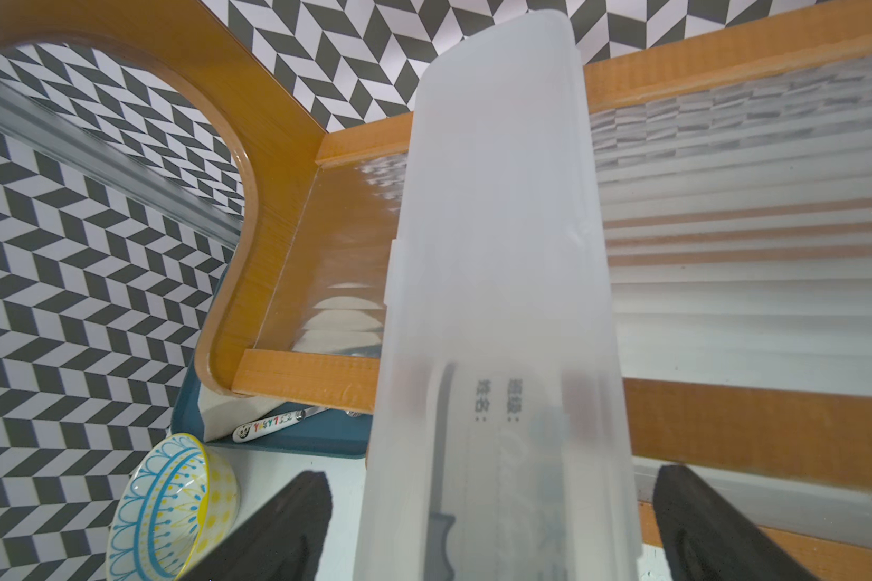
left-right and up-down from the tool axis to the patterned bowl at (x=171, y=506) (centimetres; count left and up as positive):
+29.1, -26.3
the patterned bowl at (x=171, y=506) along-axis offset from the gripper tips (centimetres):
15.5
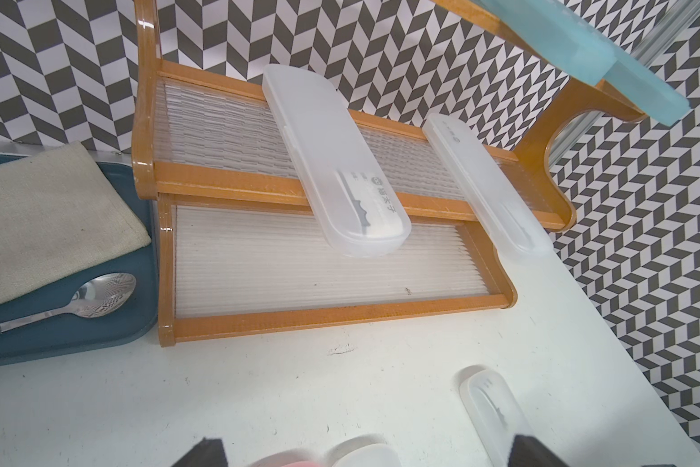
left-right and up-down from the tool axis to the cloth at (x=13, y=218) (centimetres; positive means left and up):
+31.9, +0.2
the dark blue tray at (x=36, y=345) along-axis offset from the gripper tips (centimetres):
13.8
